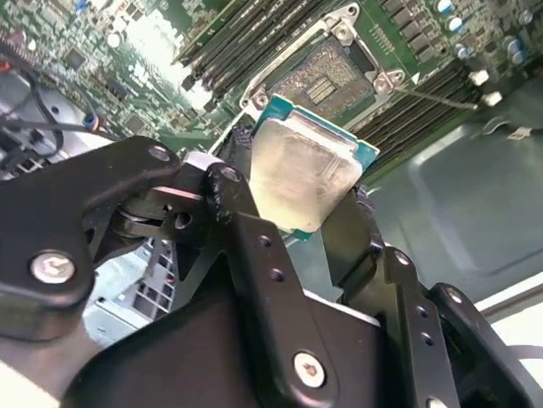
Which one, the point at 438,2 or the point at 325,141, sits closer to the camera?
the point at 325,141

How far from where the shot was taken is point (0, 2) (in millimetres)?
247

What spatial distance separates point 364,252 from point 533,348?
1.001 ft

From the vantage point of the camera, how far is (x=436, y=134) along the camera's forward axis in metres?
0.297

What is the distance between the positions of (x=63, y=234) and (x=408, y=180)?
0.272m

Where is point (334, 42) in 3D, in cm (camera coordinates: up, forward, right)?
(10.6, 25.7, 4.2)

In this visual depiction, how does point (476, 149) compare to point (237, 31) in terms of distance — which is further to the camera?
point (476, 149)

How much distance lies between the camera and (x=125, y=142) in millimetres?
100

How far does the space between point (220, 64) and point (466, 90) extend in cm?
17.3

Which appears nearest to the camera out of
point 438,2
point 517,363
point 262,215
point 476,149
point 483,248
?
point 517,363

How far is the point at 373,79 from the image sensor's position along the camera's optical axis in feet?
0.888

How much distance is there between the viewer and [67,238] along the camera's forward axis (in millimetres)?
66

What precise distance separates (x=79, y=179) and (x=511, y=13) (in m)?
0.281

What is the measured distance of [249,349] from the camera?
0.067m

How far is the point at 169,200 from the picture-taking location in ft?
0.332

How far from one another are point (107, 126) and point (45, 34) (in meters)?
0.072

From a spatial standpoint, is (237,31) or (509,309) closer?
(509,309)

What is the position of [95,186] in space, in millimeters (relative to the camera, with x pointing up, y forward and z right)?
(4, 81, -37)

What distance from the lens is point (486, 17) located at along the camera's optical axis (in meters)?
0.249

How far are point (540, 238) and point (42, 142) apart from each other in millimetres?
357

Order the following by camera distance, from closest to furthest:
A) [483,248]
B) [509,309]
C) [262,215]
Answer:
[262,215], [509,309], [483,248]

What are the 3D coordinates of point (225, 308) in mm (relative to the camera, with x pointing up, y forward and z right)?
(-20, 74, -9)

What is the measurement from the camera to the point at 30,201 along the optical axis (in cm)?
6.9
